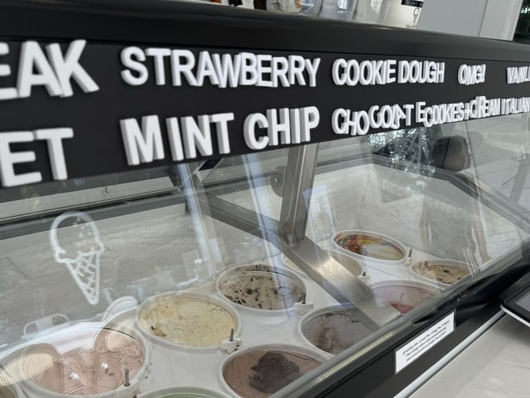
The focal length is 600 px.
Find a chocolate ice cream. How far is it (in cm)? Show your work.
Pixel: (265, 372)
Opposite edges: (225, 380), (319, 360)
Span in the image = sqrt((319 - 225)^2 + (380 - 360)^2) = 96 px
Physical span ≈ 19.7 cm
Distance from the camera = focal length * physical span / span in the image = 600 * 19.7 / 96 = 123.1 cm
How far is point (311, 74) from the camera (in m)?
0.819
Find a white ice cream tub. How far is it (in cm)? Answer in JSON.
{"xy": [145, 397], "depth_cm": 113.6}
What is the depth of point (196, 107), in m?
0.722
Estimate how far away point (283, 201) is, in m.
1.520
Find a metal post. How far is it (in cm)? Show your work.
Pixel: (297, 191)
Opposite edges: (290, 243), (304, 145)
Span in the image = sqrt((304 - 290)^2 + (243 - 145)^2) = 99 px
Physical span ≈ 25.3 cm
Distance from the camera = focal length * physical span / span in the image = 600 * 25.3 / 99 = 153.3 cm
